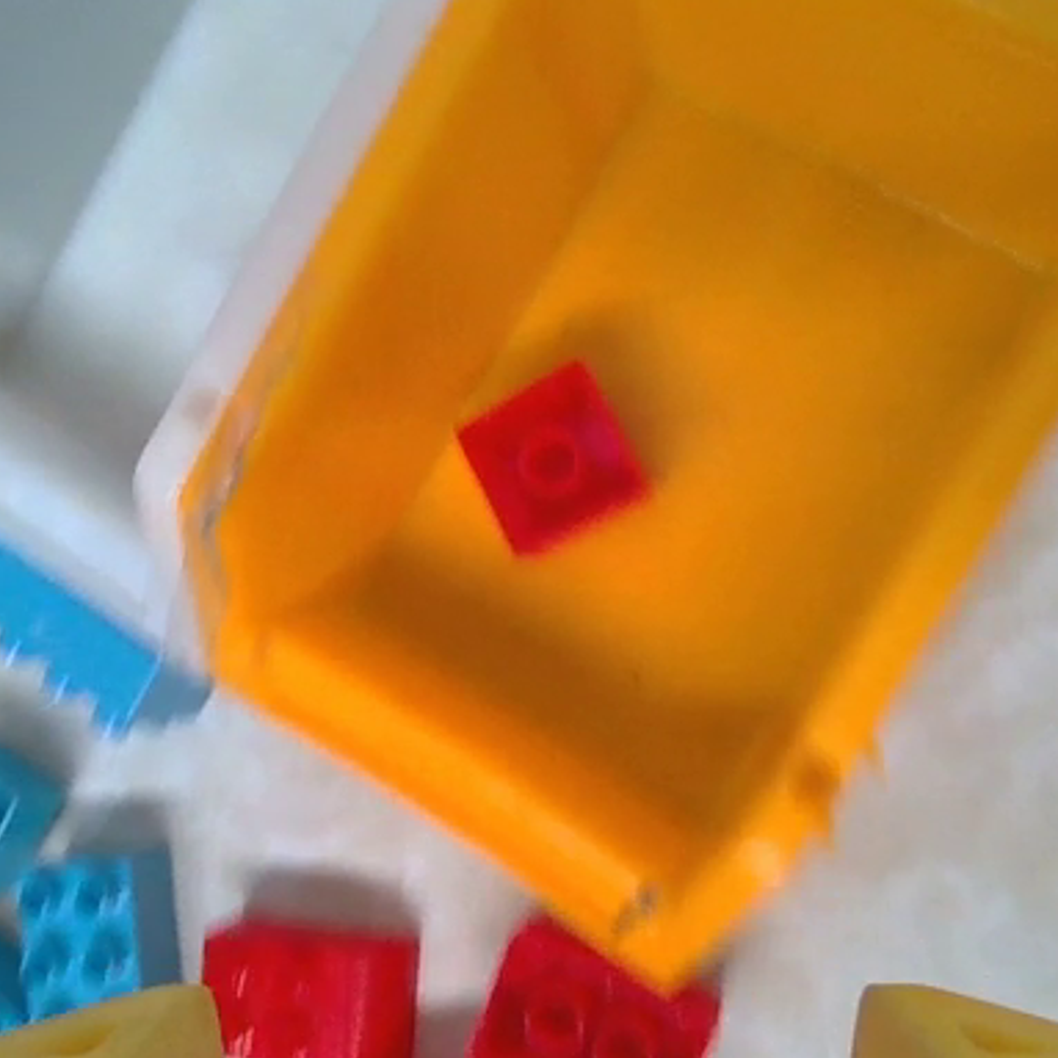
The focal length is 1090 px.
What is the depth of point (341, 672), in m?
0.22
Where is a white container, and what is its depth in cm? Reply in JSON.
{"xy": [17, 161], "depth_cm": 24.9}
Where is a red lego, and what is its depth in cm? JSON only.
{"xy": [551, 457], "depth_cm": 23.1}
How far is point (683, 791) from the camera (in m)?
0.24
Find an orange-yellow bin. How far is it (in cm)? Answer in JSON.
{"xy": [841, 208], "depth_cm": 23.9}
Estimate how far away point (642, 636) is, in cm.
24.8
